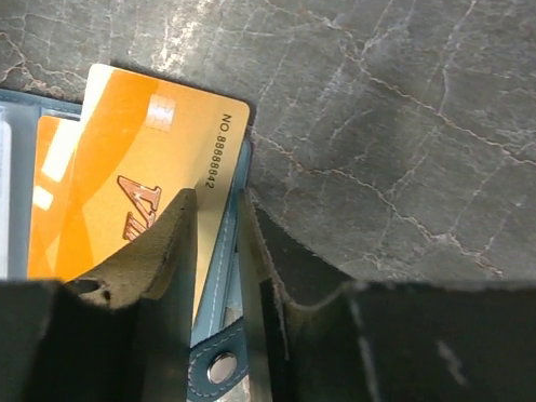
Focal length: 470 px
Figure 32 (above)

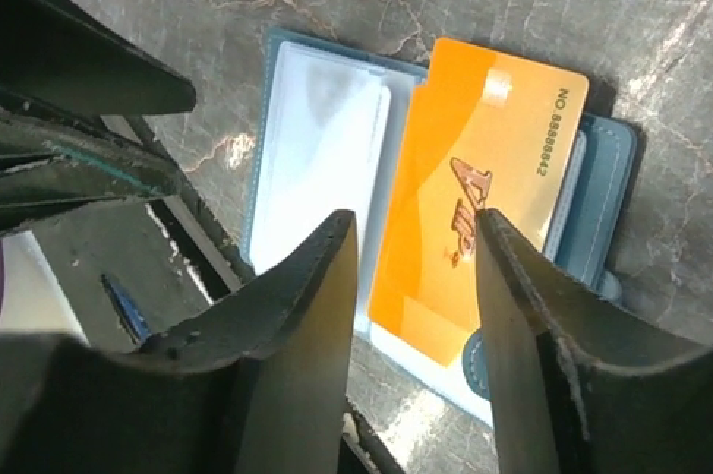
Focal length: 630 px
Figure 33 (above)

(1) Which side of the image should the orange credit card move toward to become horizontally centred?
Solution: Left
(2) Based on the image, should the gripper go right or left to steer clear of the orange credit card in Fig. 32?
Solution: Right
